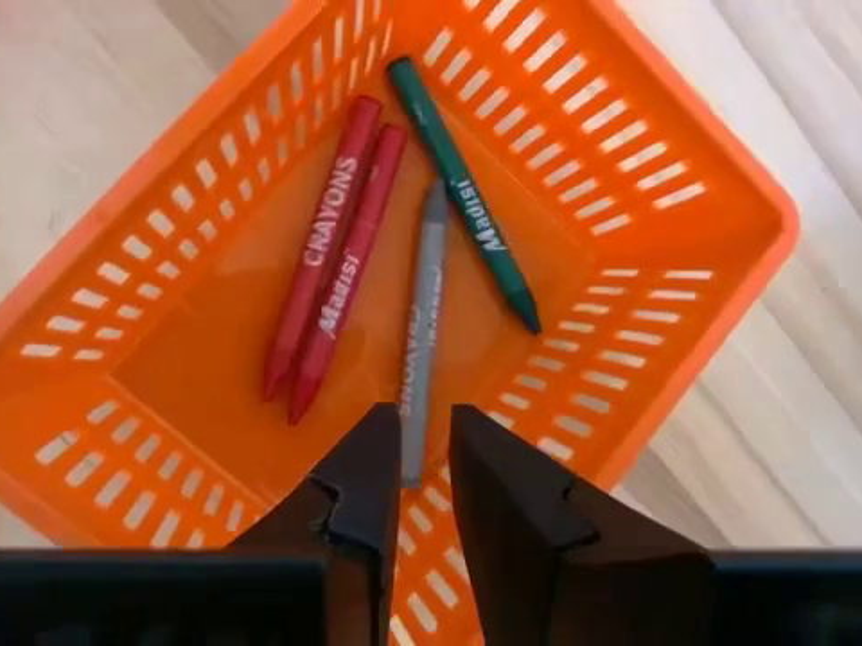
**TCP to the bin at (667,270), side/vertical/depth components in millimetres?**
Right by 69mm / up by 14mm / forward by 59mm

